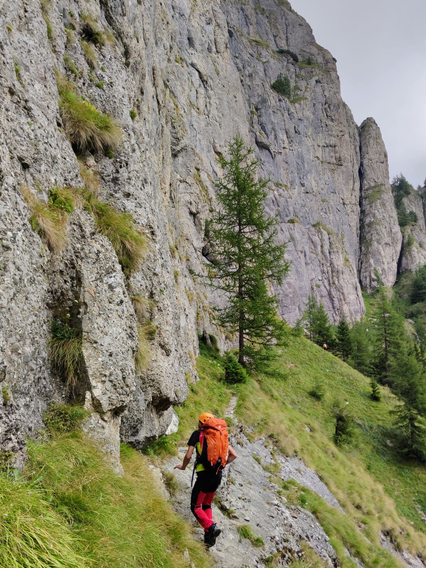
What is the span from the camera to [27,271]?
5.52m

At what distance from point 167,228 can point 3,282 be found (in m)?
10.3

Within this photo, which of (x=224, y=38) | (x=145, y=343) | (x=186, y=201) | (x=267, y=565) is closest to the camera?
(x=267, y=565)

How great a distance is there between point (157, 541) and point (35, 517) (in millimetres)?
1967

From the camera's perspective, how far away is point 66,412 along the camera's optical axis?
565 centimetres

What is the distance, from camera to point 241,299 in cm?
1920

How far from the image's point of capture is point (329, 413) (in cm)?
2216

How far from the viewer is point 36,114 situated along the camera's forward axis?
7.22m

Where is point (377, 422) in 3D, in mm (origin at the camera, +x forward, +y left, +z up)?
(24756, -11832, -9945)

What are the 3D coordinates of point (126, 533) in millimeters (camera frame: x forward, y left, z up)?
(4401, 1034, -3020)

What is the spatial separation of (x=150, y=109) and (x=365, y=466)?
21.0m

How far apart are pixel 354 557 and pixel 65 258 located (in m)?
10.3

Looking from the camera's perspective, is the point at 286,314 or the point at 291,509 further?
the point at 286,314

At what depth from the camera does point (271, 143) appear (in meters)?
75.0

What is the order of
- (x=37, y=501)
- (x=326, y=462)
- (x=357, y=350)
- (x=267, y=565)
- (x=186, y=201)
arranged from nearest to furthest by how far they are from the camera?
(x=37, y=501), (x=267, y=565), (x=326, y=462), (x=186, y=201), (x=357, y=350)

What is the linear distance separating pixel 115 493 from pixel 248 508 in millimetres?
4141

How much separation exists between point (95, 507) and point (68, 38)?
10.7 m

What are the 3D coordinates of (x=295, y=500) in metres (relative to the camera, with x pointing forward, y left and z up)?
(9.43, -2.25, -5.87)

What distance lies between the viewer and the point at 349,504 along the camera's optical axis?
12.0 m

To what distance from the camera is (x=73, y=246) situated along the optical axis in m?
6.79

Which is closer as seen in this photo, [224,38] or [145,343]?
[145,343]

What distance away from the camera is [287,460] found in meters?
11.8

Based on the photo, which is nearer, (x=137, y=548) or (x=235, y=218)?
(x=137, y=548)
